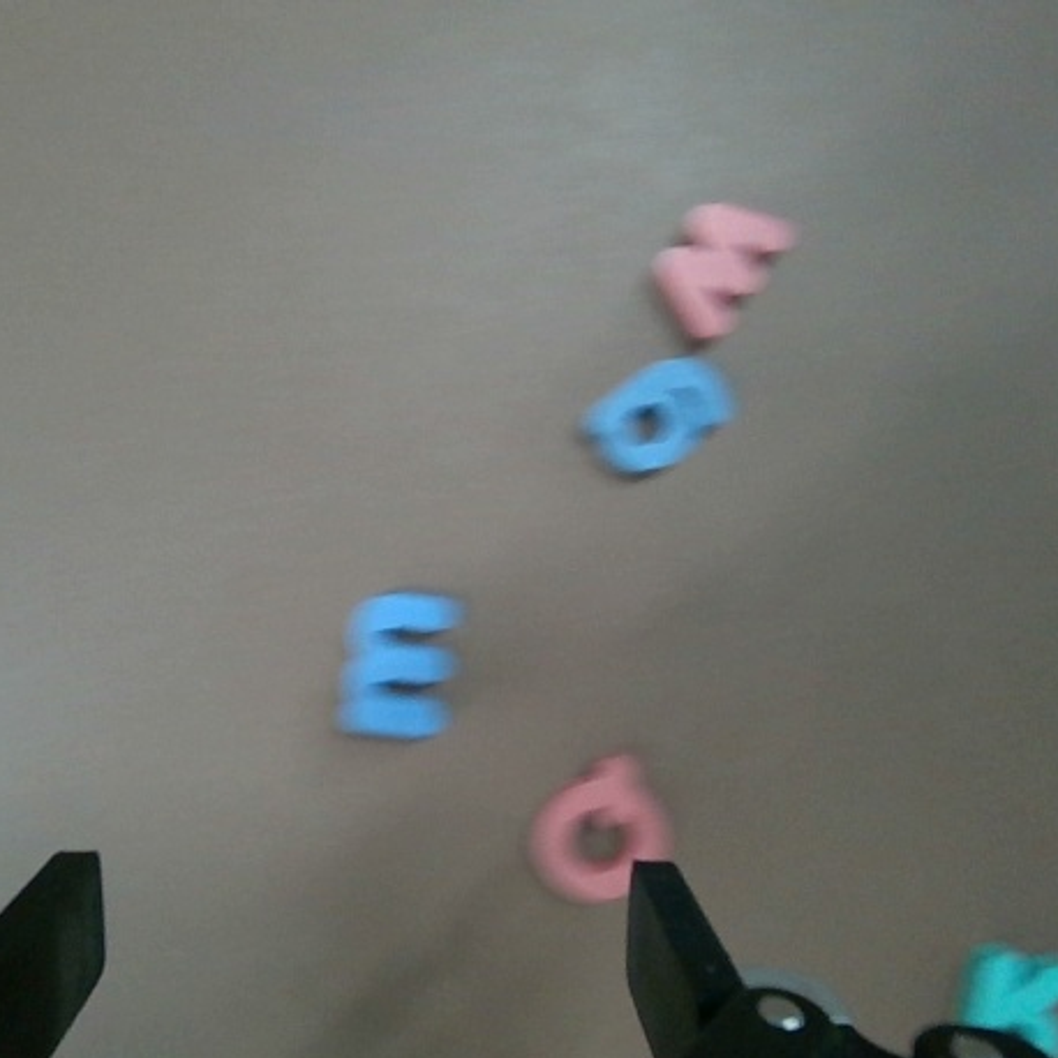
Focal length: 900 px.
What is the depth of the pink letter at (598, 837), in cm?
24.8
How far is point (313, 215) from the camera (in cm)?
23.5
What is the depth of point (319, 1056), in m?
0.24
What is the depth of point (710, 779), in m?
0.24
